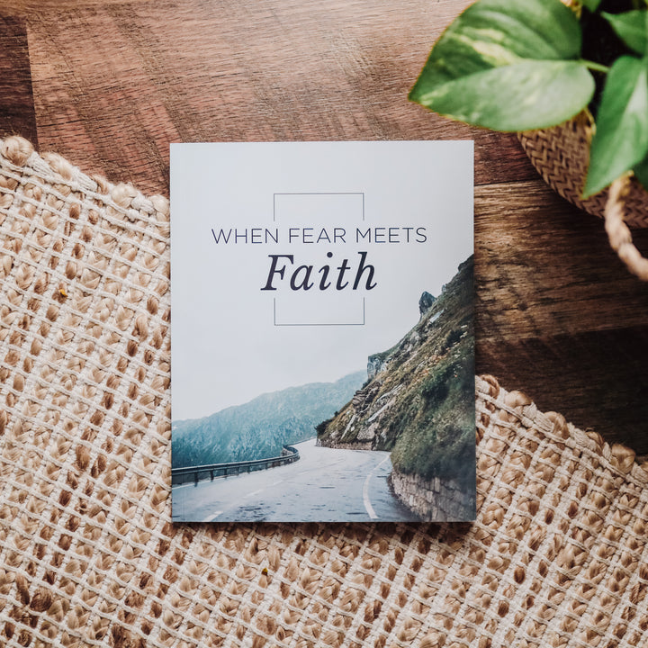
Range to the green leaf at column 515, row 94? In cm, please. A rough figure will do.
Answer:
roughly 49 cm
